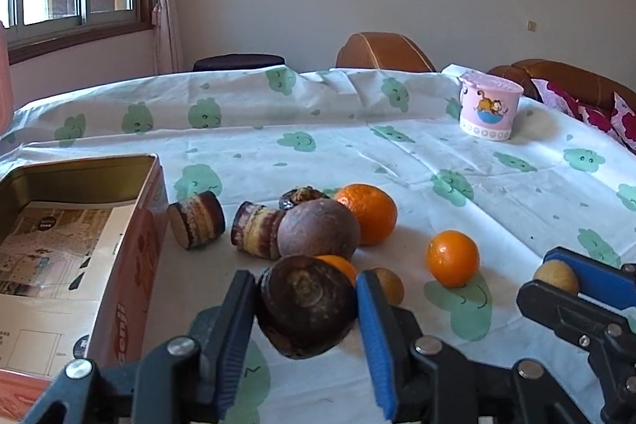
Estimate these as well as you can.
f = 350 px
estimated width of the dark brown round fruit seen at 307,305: 0.03 m
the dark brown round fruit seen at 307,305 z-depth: 0.11 m
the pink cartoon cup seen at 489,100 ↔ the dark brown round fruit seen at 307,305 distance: 0.44 m
